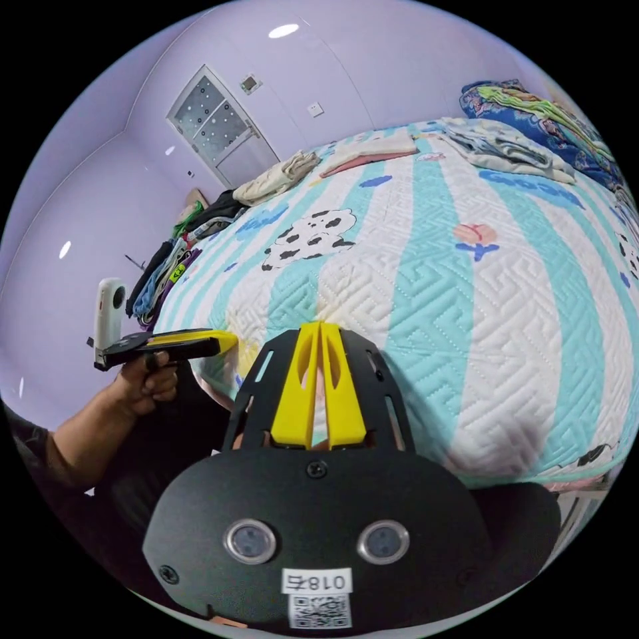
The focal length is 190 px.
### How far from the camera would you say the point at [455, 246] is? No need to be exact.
The camera is 16 cm from the point at [455, 246].

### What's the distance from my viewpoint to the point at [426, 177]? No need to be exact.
Roughly 26 cm from the viewpoint.

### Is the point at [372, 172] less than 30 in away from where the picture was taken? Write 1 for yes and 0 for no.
1

